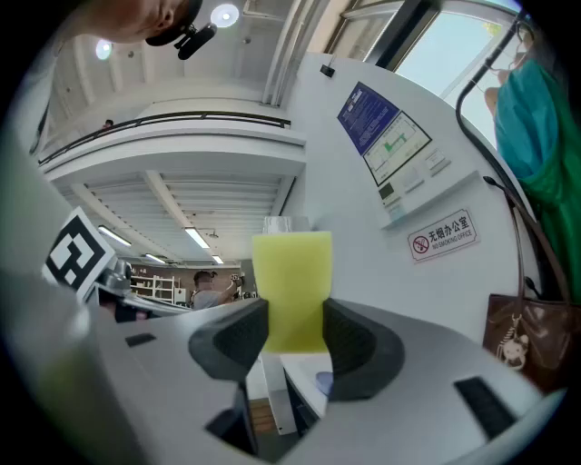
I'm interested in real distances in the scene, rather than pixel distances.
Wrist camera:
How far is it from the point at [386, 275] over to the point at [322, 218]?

0.675 metres

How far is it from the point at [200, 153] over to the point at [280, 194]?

1.274 metres

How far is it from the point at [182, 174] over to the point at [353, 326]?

2.357 metres

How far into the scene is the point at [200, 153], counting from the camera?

1.090 metres

